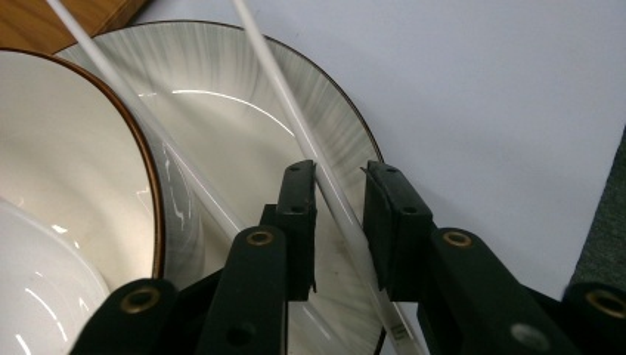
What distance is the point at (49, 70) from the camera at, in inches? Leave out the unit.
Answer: 3.3
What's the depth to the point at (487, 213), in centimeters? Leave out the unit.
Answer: 13.7
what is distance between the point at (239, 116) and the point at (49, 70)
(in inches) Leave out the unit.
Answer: 2.8
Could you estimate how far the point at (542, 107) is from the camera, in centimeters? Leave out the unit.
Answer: 15.0
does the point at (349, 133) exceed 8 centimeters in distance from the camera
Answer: yep
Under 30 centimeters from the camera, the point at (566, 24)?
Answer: yep
